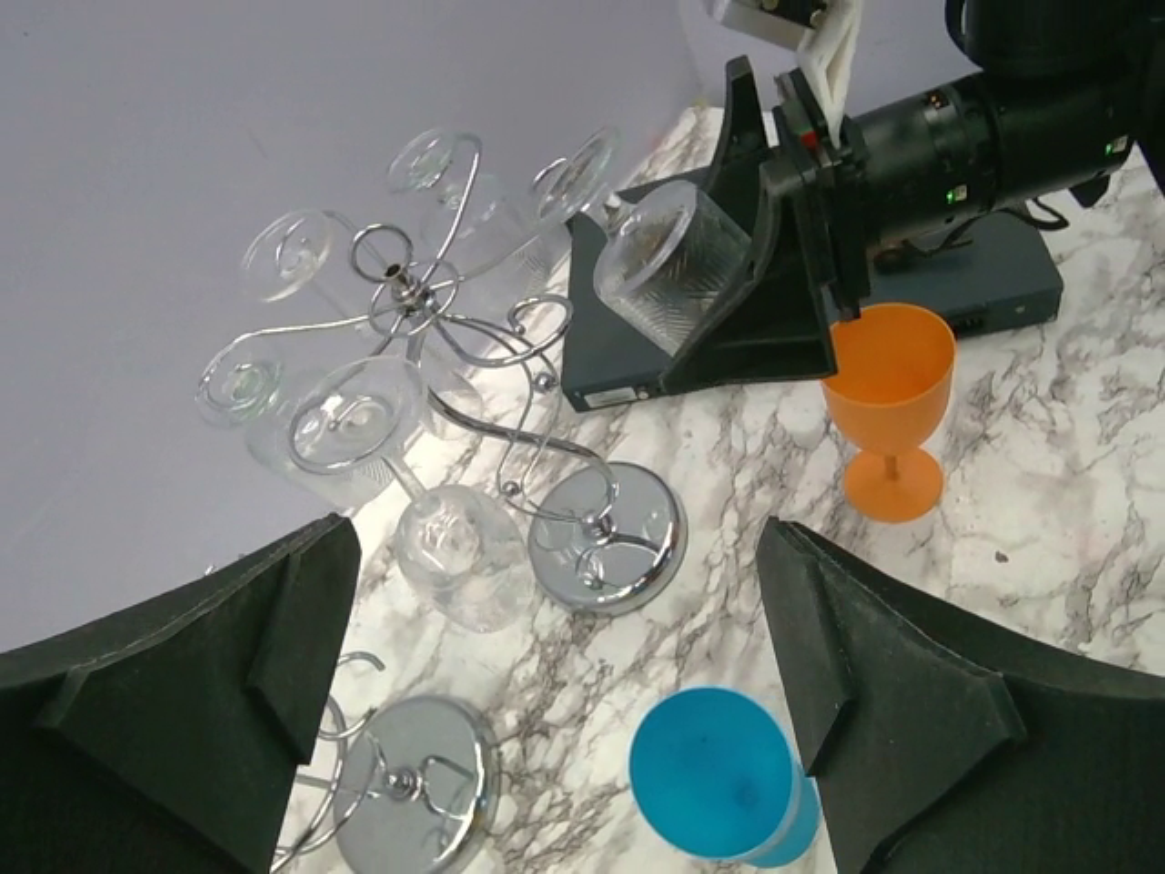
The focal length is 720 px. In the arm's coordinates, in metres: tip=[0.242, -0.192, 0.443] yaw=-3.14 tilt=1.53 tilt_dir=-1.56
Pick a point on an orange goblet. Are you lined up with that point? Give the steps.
Orange goblet: at (896, 381)
Where the gripper would land if lowered vertically: (785, 816)
Gap right in the image ≈ 0.126 m
Gap up in the image ≈ 0.267 m
Image right, in the arm's axes = (cos(yaw), sin(yaw)) = (cos(-3.14), sin(-3.14)) = (-1.000, -0.002)
Image up, in the arm's axes = (-sin(yaw), cos(yaw)) = (0.002, -1.000)
Move = gap right × image right + gap up × image up = 0.126 × (-1.000, -0.002) + 0.267 × (0.002, -1.000) = (-0.125, -0.267) m
Target = tip + move = (0.242, -0.192) + (-0.125, -0.267) = (0.117, -0.459) m
Distance to move = √((-0.125)² + (-0.267)²) = 0.295 m
Lined up (within 0.02 m)? 0.295 ≥ 0.02, so no
